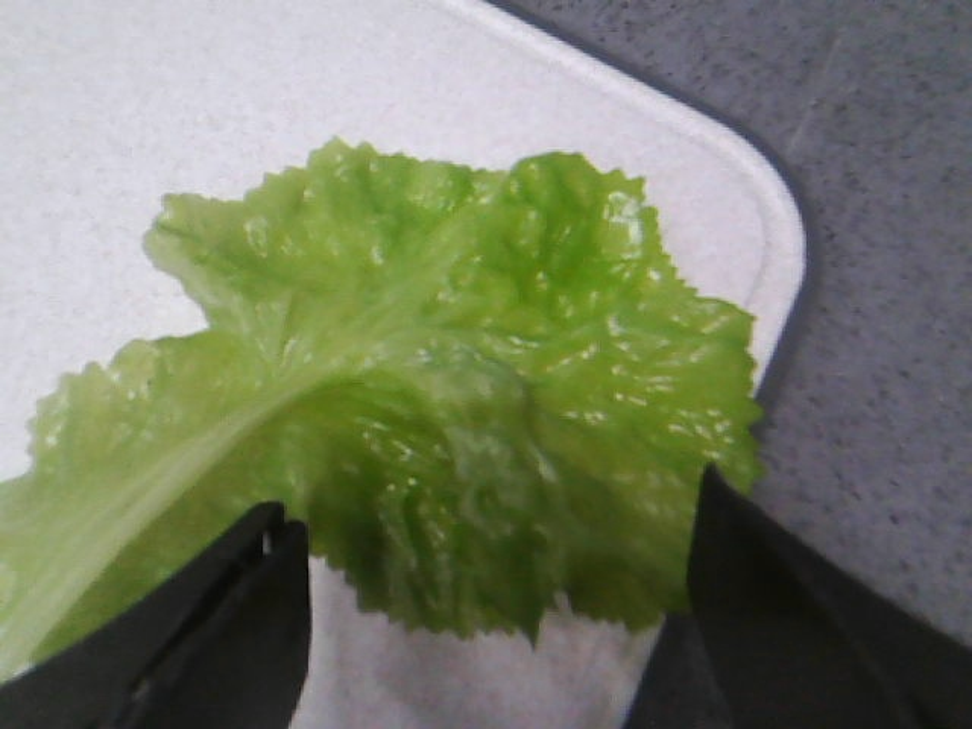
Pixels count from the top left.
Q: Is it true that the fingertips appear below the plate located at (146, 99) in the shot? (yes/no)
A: yes
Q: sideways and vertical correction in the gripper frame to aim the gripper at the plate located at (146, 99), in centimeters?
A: 8.6 centimeters left and 6.3 centimeters up
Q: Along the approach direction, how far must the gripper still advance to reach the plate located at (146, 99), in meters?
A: approx. 0.097 meters
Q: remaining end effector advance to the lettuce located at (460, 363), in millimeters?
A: approx. 33 millimeters
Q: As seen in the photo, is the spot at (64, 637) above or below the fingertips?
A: below
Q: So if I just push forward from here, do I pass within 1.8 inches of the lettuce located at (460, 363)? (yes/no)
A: yes
